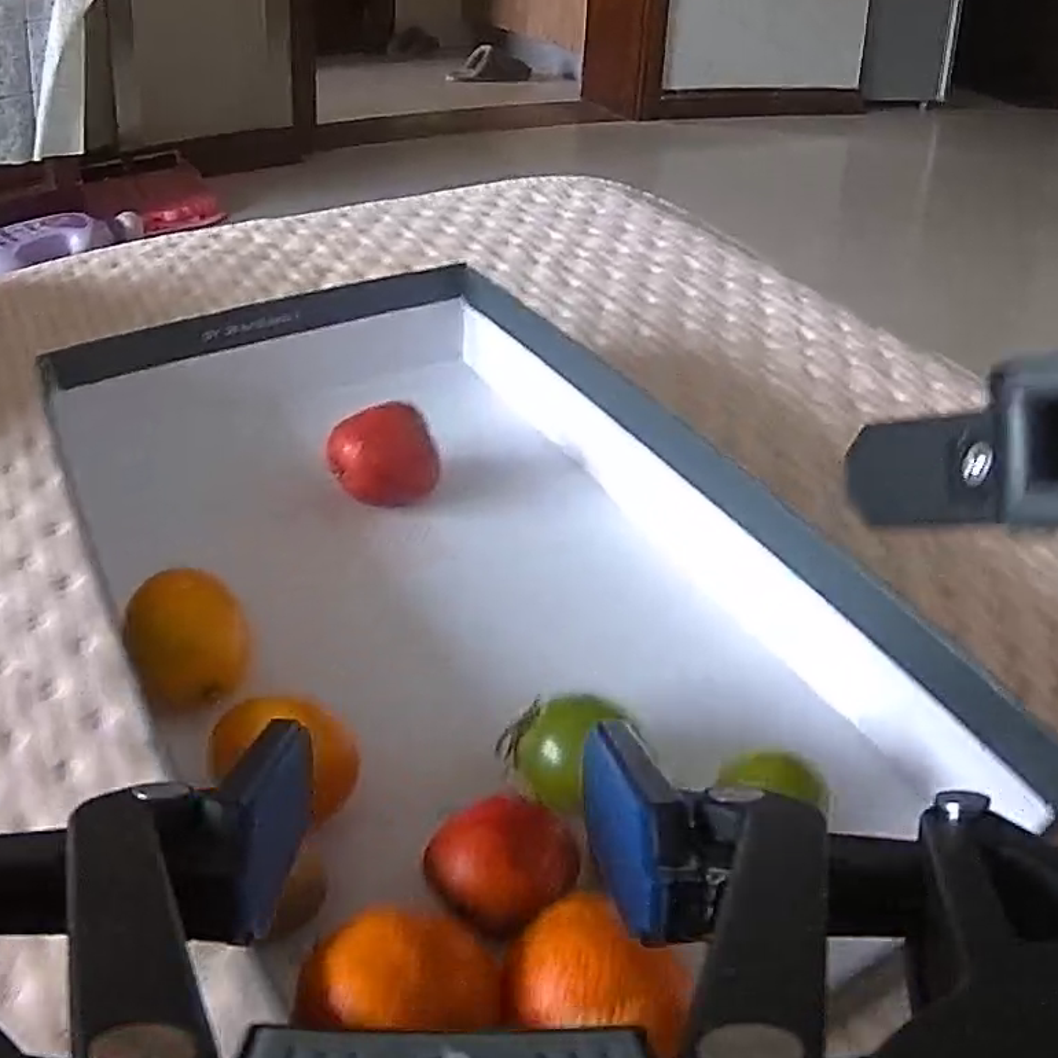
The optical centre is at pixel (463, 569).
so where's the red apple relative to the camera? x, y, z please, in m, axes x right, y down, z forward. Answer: 0.010, 0.070, 0.194
